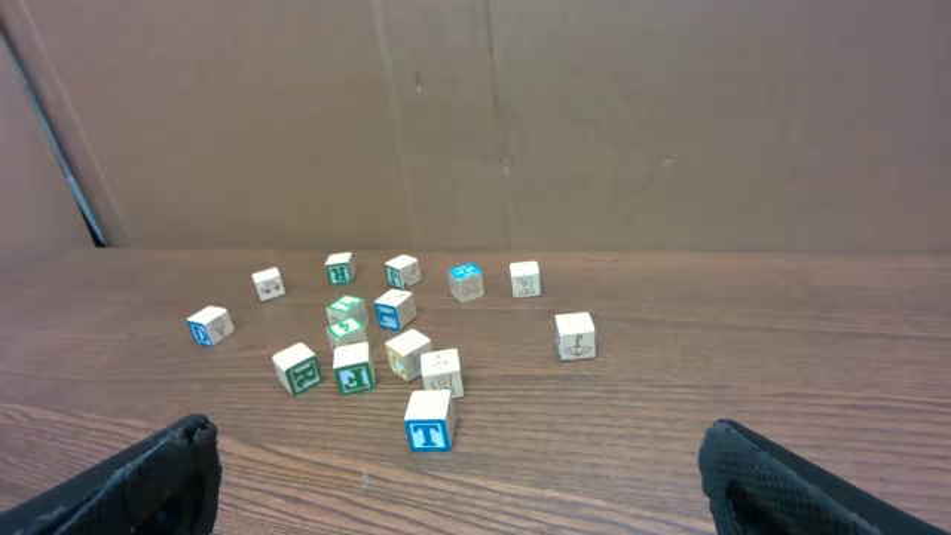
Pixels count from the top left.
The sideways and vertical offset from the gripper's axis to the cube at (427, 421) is 3.1 centimetres to the left and 16.4 centimetres down.
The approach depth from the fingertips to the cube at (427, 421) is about 18.5 centimetres.
